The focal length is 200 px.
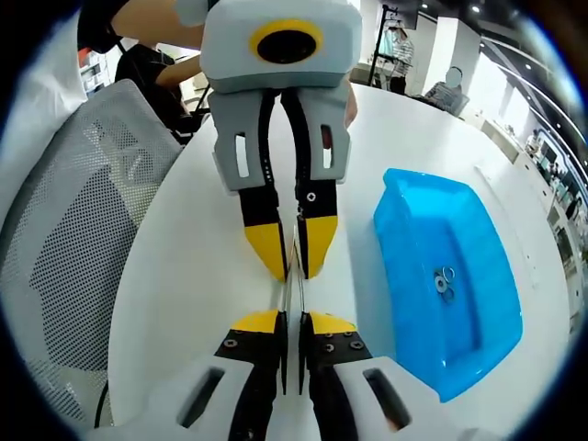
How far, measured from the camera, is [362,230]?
16.6cm

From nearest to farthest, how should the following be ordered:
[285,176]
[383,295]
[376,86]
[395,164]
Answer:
[383,295] < [285,176] < [395,164] < [376,86]

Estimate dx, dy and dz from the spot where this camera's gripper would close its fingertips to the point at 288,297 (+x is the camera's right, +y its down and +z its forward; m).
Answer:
(-0.009, -0.011, 0.004)

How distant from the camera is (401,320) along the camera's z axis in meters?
0.107

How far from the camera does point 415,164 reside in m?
0.240

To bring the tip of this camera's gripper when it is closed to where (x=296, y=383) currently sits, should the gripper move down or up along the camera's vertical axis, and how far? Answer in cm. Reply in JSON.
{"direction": "down", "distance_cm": 4.4}

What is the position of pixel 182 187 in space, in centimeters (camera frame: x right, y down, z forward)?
(-12.7, -4.1, 18.9)

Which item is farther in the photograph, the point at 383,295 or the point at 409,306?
the point at 383,295

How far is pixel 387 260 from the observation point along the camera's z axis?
0.462 feet

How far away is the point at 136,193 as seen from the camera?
0.178m

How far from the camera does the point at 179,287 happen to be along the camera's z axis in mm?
126

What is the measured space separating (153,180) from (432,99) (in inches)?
92.15

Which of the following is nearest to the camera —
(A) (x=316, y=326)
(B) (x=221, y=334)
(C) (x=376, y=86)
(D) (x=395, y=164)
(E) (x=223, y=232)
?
(A) (x=316, y=326)

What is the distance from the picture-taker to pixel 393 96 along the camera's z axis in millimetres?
503

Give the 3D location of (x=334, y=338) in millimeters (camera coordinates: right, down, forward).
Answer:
(18, 51, 75)

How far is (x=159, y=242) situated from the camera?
14.8cm

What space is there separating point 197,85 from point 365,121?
386.0 centimetres

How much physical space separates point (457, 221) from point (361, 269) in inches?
5.29

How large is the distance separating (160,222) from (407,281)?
0.716 ft

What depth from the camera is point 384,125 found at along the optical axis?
0.314 metres

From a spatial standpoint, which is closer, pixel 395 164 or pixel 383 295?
pixel 383 295

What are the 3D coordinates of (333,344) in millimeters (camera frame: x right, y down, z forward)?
(16, 51, 71)

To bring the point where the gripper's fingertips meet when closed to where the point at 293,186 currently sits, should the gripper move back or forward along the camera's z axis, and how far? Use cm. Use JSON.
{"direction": "forward", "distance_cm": 6.9}

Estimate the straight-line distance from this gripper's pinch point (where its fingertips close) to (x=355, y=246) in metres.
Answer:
0.070

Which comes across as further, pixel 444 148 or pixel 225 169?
pixel 444 148

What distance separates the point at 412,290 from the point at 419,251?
0.026 m

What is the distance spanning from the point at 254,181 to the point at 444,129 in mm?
588
